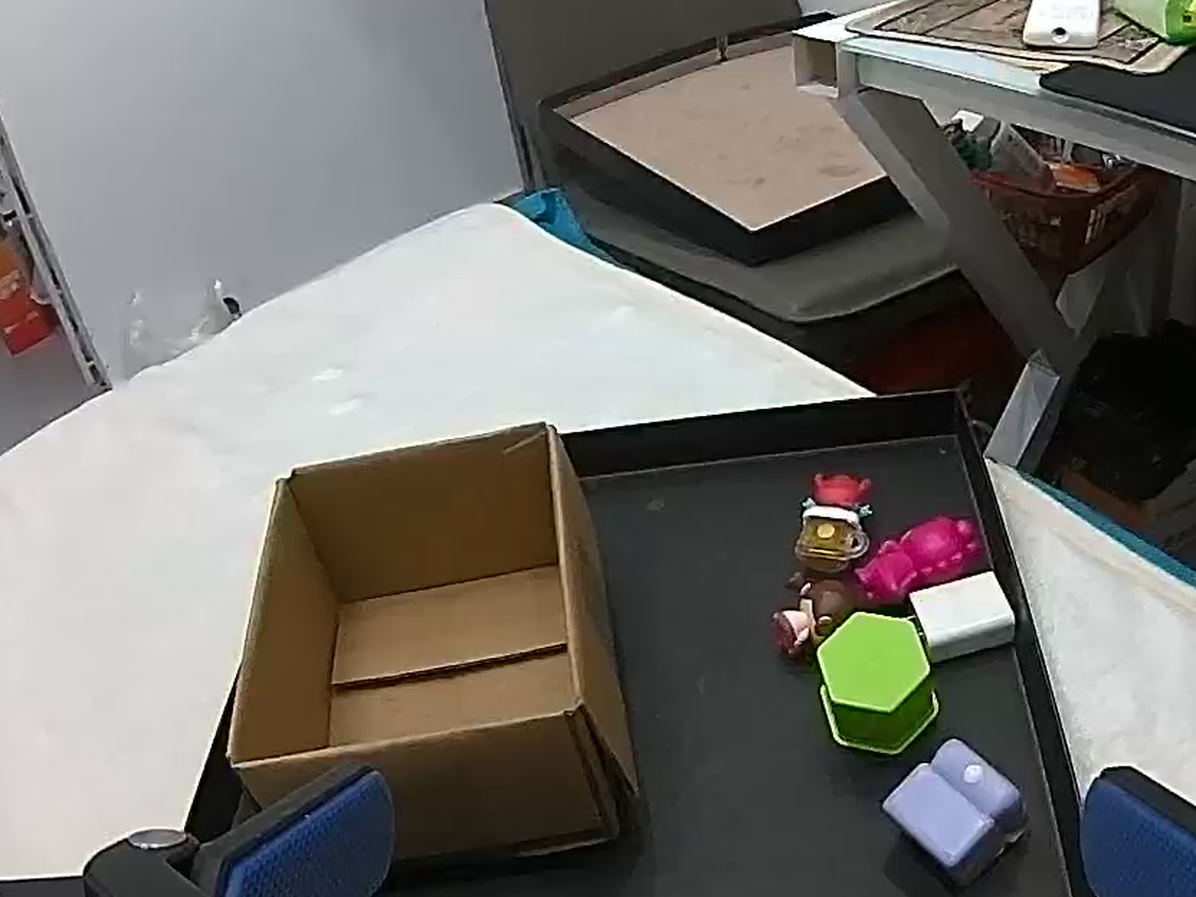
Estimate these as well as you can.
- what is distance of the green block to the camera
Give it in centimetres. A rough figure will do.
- 47 centimeters
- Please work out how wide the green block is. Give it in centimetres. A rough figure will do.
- 5 centimeters
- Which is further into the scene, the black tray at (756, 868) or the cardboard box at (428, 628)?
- the cardboard box
